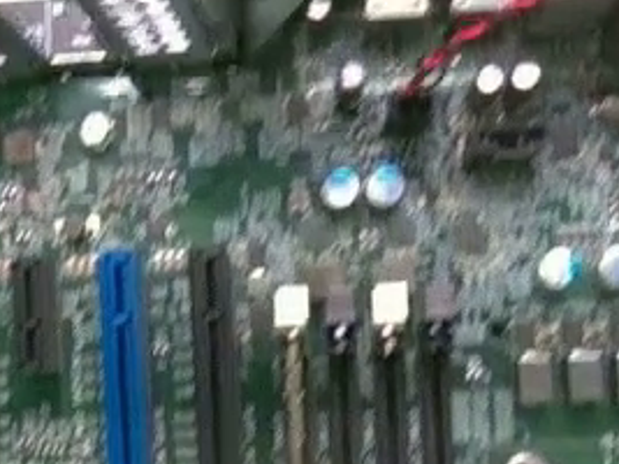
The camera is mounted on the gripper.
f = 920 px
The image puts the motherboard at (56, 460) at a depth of 8 inches.
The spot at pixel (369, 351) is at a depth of 8 inches.
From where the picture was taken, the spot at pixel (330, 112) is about 8 inches away.
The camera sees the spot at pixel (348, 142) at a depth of 8 inches.
